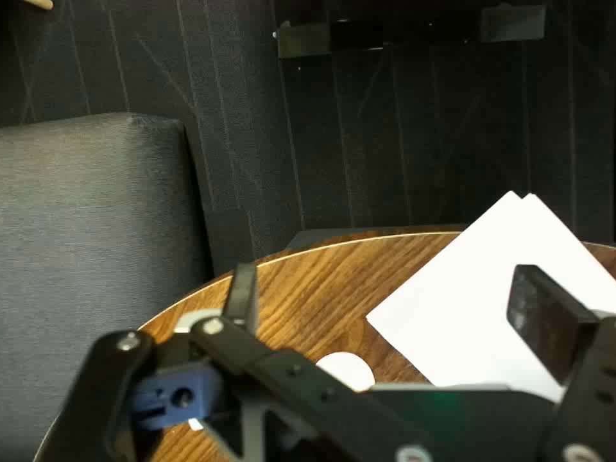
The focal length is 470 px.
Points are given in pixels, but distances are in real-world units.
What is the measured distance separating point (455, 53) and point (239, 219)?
71.5 centimetres

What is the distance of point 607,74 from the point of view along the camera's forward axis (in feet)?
3.611

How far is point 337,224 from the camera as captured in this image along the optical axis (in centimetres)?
131.2

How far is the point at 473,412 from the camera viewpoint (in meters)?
0.091

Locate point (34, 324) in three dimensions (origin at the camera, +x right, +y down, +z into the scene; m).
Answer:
(-0.664, 0.227, 1.125)

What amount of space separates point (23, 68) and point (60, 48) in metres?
0.146

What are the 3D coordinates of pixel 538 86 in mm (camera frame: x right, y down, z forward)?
(545, -342, 1136)

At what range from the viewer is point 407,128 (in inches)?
48.06

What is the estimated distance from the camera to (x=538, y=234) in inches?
10.98

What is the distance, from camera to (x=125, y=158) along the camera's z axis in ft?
3.452

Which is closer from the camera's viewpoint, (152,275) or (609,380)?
(609,380)

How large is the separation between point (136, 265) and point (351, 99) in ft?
2.233

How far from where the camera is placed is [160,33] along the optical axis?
1.295m

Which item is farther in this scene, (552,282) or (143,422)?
(552,282)

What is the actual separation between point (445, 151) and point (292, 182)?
0.413 meters

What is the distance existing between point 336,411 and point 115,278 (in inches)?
42.41

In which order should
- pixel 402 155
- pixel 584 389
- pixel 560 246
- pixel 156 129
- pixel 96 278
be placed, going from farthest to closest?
pixel 402 155 > pixel 156 129 > pixel 96 278 > pixel 560 246 > pixel 584 389

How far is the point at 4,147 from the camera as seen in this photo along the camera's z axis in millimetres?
1042

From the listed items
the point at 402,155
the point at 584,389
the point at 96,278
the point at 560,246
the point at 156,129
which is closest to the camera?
the point at 584,389

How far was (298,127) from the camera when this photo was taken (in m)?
1.278

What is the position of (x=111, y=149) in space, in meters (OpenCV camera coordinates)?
(-0.437, -0.182, 1.037)

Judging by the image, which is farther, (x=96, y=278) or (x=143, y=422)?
(x=96, y=278)

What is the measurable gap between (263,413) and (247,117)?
1.264 m
